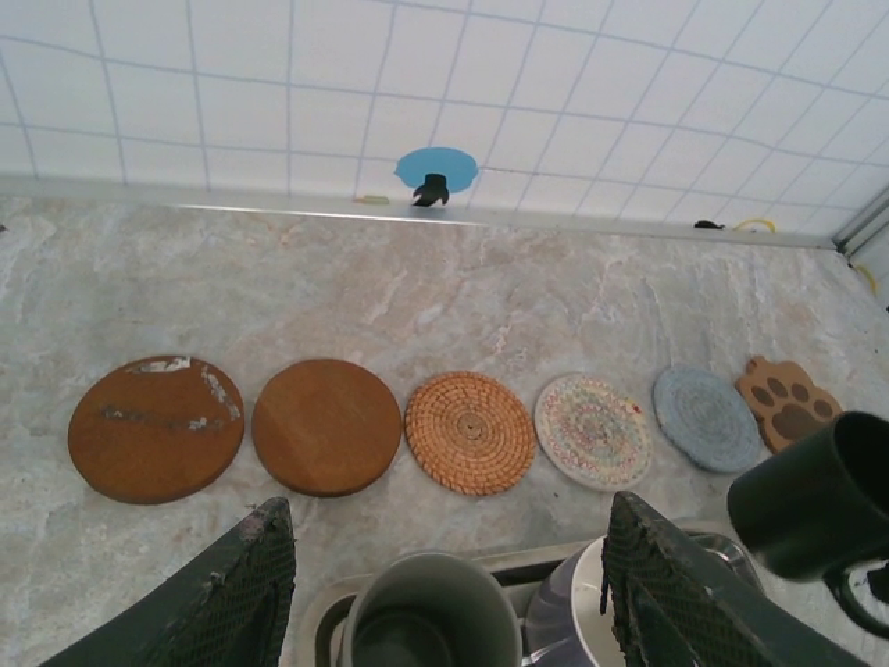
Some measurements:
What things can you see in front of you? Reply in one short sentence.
I can see a row of coasters, including one shaped like a paw, and several cups, some of them in a metal tray.
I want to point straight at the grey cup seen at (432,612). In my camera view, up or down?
down
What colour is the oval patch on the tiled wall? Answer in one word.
Blue
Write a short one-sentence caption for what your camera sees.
A row of assorted coasters lies on a marbled surface near some mugs, with a white tiled wall behind.
